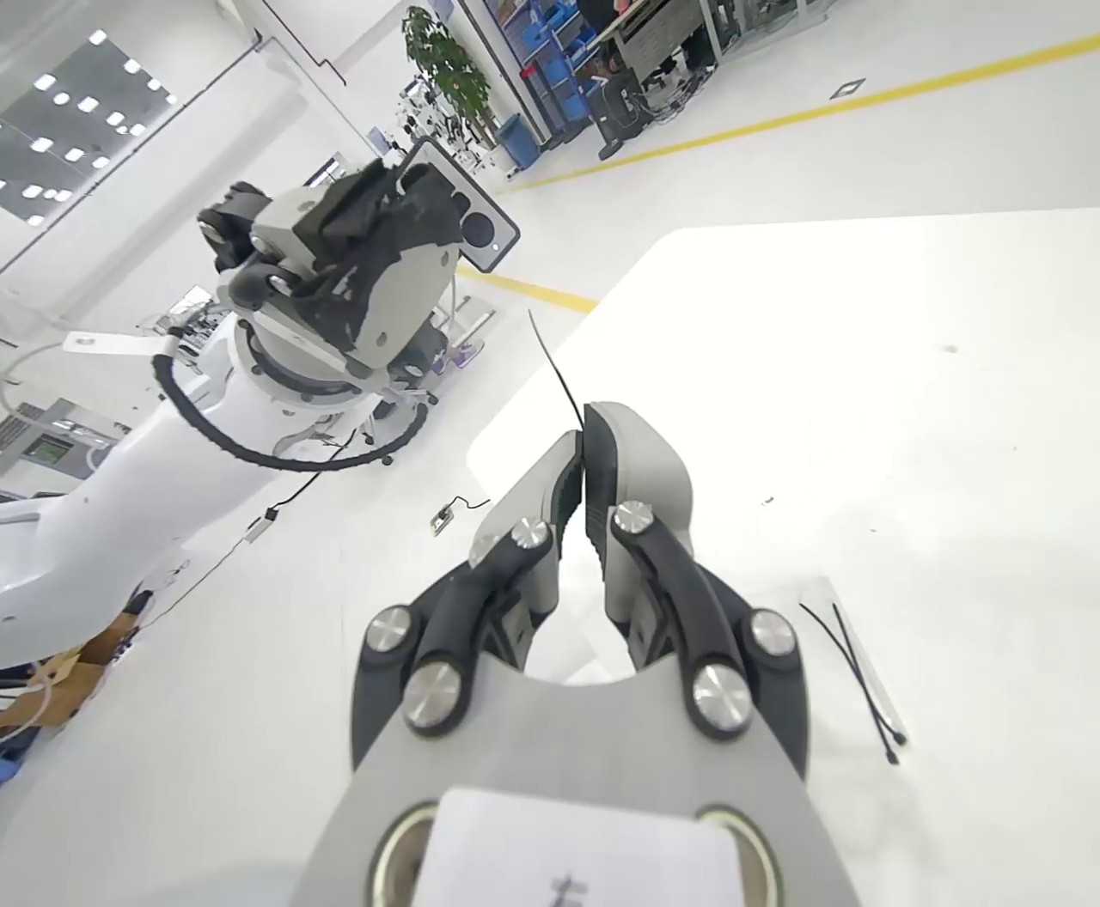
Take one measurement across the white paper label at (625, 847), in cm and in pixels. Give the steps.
True size ≈ 3.7 cm
Edge pixels: (428, 847), (736, 847)
Size in the image = 736 − 428 = 308 px
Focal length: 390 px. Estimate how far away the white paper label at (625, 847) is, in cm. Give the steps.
Depth = focal length × true size ÷ size in the image = 390 × 3.7 ÷ 308 = 4.7 cm
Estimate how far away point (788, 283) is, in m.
0.49
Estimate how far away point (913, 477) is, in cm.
30.1
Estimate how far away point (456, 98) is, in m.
4.72
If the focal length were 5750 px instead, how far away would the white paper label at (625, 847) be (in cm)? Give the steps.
Depth = focal length × true size ÷ size in the image = 5750 × 3.7 ÷ 308 = 69.1 cm
